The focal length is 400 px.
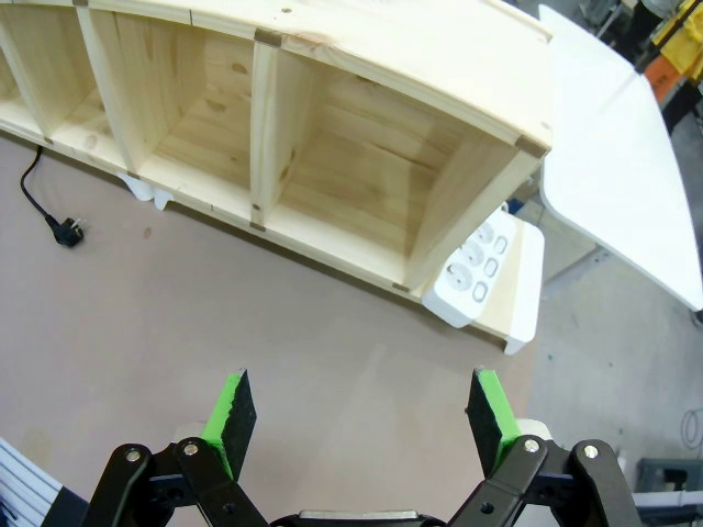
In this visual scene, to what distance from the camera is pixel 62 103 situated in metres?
0.439

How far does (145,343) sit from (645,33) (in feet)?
12.445

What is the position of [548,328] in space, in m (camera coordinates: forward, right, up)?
(1.677, 0.905, -0.261)

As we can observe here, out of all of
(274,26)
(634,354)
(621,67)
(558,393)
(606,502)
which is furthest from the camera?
(634,354)

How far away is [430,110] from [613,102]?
1.028 meters

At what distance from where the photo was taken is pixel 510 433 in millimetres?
97

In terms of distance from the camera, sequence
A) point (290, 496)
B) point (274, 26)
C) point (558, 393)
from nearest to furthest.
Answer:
point (274, 26) → point (290, 496) → point (558, 393)

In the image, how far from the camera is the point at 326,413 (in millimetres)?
463

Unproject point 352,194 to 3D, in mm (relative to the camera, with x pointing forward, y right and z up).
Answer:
(512, 0, 100)

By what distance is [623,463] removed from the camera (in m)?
1.474

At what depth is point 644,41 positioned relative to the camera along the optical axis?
2.235m

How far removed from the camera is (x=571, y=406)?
60.69 inches

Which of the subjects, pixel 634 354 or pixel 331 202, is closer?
pixel 331 202

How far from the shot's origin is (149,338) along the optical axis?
449 mm

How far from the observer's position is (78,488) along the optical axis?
349mm

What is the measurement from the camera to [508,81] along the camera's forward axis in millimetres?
256

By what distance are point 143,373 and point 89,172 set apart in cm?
32.9

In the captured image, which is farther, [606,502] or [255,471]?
[255,471]

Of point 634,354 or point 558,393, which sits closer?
point 558,393

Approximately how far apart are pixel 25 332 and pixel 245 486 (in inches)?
14.08

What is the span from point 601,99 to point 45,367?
149.9 cm

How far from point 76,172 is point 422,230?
1.745 feet

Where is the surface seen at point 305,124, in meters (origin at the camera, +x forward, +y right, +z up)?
(0.458, -0.056, 0.178)
